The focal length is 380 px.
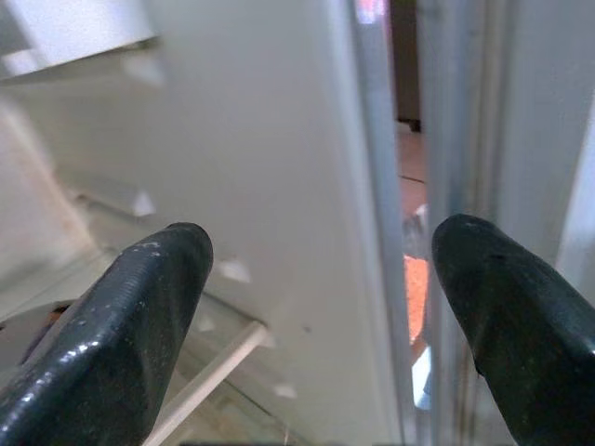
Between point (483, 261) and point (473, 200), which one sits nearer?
point (483, 261)

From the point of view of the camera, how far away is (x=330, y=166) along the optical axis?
0.149m

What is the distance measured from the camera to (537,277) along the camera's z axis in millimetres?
66

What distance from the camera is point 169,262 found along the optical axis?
7.4 centimetres

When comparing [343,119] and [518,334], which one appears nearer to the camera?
[518,334]

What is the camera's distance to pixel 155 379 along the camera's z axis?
0.070 meters

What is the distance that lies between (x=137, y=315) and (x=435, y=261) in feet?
0.243

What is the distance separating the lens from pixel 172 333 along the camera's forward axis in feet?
0.250

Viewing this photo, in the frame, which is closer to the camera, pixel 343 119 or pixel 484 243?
pixel 484 243

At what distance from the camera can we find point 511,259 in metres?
0.071

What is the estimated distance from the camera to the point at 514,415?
0.069m

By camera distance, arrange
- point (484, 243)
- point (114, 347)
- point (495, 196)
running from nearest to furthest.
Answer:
point (114, 347), point (484, 243), point (495, 196)

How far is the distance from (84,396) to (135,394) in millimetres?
12

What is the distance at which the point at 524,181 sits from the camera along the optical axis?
0.116 m

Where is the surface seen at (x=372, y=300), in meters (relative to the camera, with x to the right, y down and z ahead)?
(0.036, 0.039, 0.187)

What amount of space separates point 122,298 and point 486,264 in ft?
0.219

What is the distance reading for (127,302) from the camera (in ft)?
0.199

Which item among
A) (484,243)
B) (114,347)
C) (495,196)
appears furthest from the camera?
(495,196)

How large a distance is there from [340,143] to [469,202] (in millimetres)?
49

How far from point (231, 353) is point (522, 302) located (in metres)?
0.206

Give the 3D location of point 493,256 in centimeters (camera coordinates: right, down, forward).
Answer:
(3.8, 0.7, 7.5)

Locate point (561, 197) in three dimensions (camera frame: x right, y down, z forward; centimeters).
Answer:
(7.8, -0.7, 11.3)
